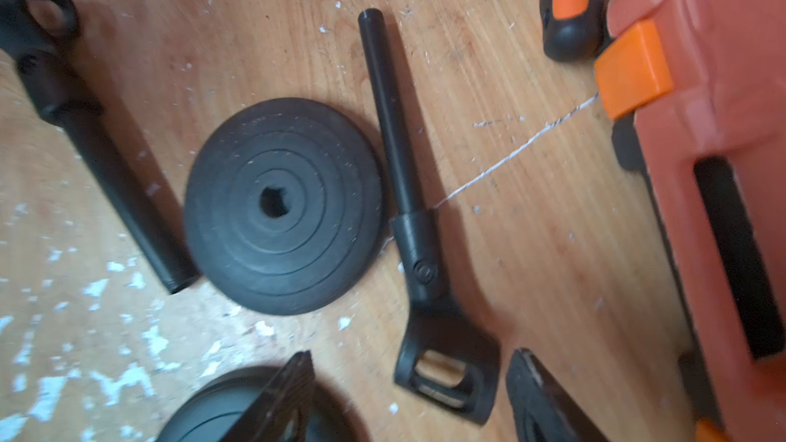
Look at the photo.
Question: Please report the up or down distance, in the wrist camera image, between the gripper's pointing line and the black pole near (x=371, y=20).
[1] up by 90 millimetres
[2] down by 90 millimetres
Answer: [1]

Question: How much more must the gripper move forward for its fingers to be level with the black pole near (x=371, y=20)?
[1] 139 millimetres
[2] 566 millimetres
[3] 280 millimetres
Answer: [1]

Question: Which way is the black pole near (x=371, y=20) from the gripper, left or right?
[1] left
[2] right
Answer: [1]

